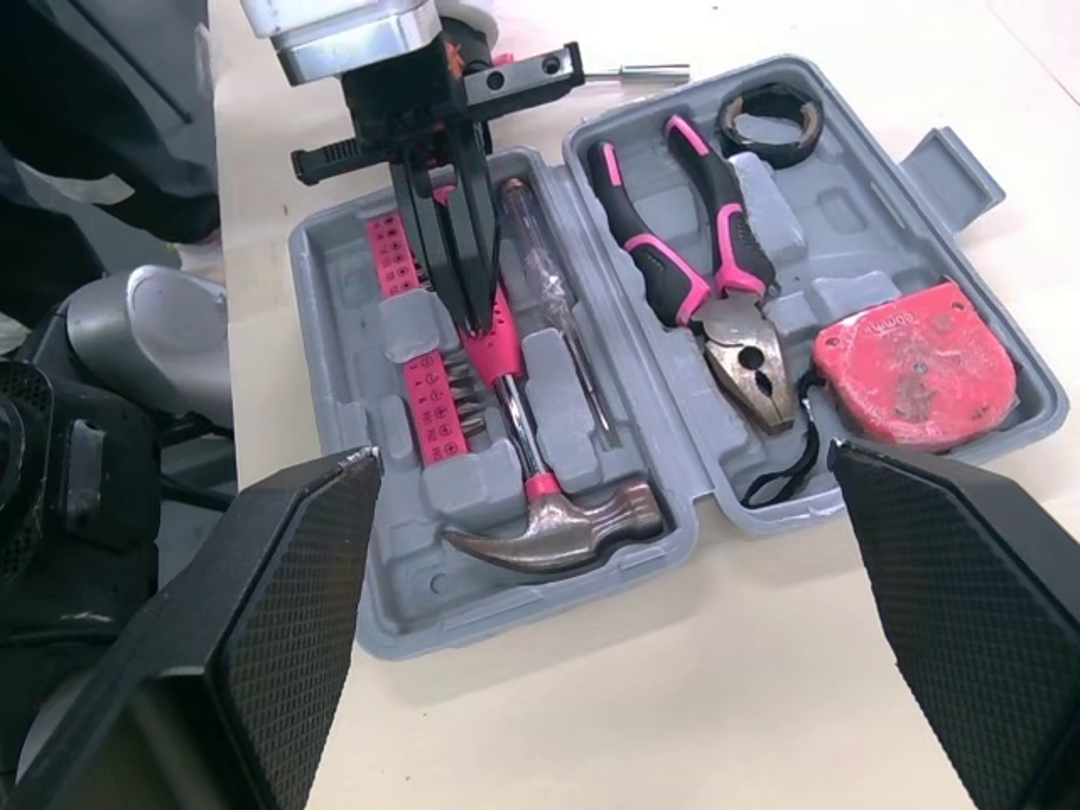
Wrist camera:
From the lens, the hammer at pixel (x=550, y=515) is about 223 millimeters away.
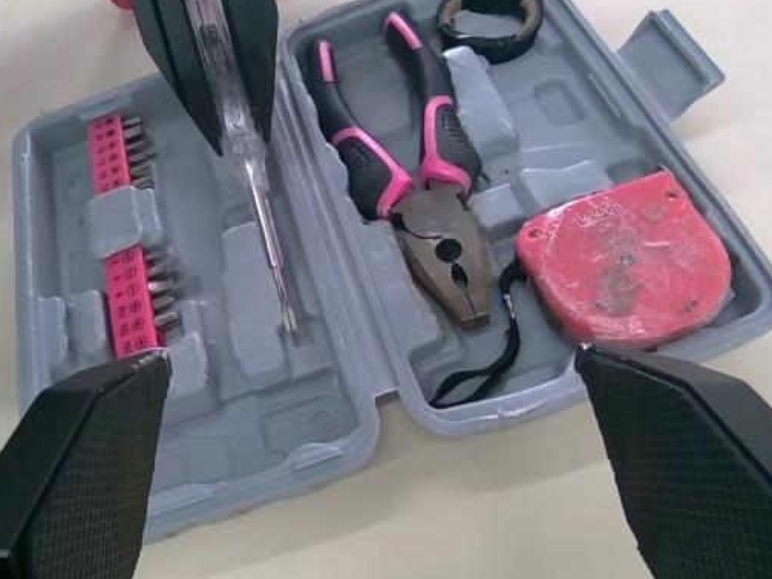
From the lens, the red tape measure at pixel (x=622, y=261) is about 188 millimeters away.
